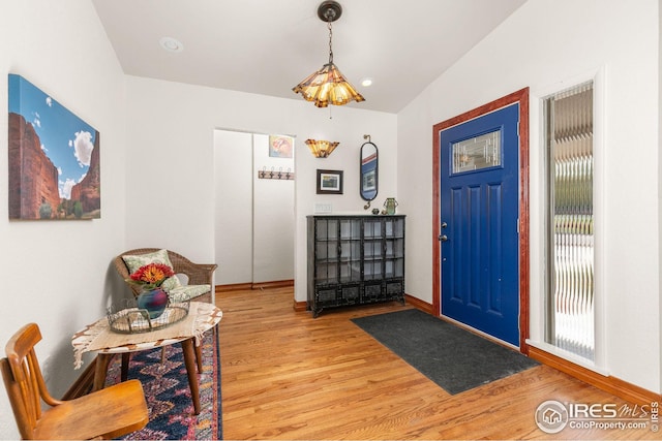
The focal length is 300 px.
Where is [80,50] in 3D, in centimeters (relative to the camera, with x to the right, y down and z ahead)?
(-175, -119, 210)

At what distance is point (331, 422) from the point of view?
1797 millimetres

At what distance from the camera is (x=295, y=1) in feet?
7.98

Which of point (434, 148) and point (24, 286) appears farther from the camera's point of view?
point (434, 148)

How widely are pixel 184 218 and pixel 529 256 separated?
3553 mm

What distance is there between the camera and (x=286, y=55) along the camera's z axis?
308cm

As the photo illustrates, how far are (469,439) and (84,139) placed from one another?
3076 mm

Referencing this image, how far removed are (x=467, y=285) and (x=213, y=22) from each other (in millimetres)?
3543

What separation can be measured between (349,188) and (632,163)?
2840 mm

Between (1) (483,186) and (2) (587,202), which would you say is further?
(1) (483,186)

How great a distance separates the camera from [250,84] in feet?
11.6

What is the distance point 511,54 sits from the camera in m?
2.76

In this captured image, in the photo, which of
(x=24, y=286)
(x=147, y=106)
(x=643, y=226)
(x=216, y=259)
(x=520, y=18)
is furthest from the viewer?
(x=216, y=259)

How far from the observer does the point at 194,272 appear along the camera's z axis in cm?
327

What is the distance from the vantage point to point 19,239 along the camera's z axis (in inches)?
55.3

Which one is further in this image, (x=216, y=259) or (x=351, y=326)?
(x=216, y=259)

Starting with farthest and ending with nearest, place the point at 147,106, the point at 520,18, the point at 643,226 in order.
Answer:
the point at 147,106 > the point at 520,18 > the point at 643,226

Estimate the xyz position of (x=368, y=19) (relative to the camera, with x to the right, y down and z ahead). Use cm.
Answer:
(33, -179, 267)

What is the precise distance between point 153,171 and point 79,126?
1406mm

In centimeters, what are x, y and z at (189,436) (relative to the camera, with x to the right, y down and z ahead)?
(-78, 119, 166)

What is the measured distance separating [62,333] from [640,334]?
363 centimetres

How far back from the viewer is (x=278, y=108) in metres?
3.86

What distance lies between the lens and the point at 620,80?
6.63ft
